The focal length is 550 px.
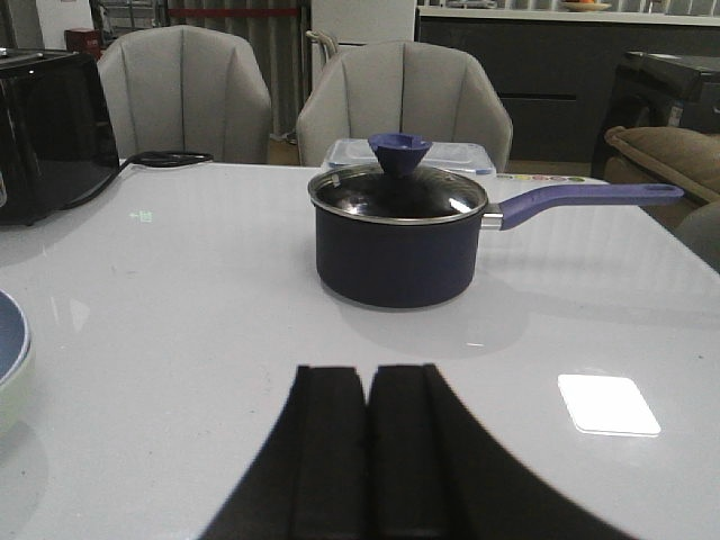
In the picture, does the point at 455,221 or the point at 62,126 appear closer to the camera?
the point at 455,221

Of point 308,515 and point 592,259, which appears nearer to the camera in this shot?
point 308,515

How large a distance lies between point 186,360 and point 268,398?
81 mm

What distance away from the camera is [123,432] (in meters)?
0.358

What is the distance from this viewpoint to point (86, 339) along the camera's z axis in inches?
17.75

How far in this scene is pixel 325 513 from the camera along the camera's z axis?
7.4 centimetres

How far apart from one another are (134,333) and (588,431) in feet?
1.158

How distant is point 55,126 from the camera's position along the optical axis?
661 mm

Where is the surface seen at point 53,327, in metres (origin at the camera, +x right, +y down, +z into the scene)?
(-0.252, 0.059, 0.465)

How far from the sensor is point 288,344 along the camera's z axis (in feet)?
1.480

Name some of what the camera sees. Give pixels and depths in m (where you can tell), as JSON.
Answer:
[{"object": "plastic box", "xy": [456, 155]}, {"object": "long handle", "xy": [585, 197], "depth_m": 0.507}]

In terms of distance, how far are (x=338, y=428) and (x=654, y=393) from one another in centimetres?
39.2

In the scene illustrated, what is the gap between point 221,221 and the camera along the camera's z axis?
2.255 feet

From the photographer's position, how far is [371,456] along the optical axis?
88 millimetres

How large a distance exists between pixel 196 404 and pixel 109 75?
1.254m

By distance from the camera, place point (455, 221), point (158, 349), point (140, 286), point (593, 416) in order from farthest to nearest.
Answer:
point (140, 286), point (455, 221), point (158, 349), point (593, 416)

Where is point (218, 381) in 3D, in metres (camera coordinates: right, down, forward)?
(-0.101, 0.091, 0.407)

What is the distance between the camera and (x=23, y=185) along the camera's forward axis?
61.6cm
